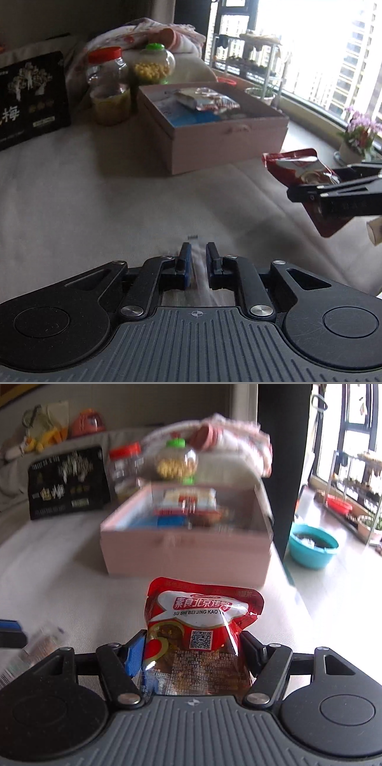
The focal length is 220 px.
From the camera, how far is the white cloth seen at (78, 206)?
A. 11 cm
B. 24 cm
-> B
Report the depth value at pixel (229, 25).
A. 54 cm
B. 113 cm
C. 25 cm
D. 240 cm
-> D
please estimate depth for pixel (259, 55)
A. 301 cm
B. 141 cm
C. 206 cm
-> C
farther from camera: pixel (128, 62) than pixel (247, 166)?
A. No
B. Yes
-> B
Tell me the distance between the camera and pixel (32, 124).
A. 67 cm
B. 33 cm
-> B
pixel (344, 140) further than 100 cm from cam
A. No
B. Yes
-> B
how far apart the white cloth seen at (78, 206) and pixel (344, 140)
A. 325 cm
B. 195 cm
-> B
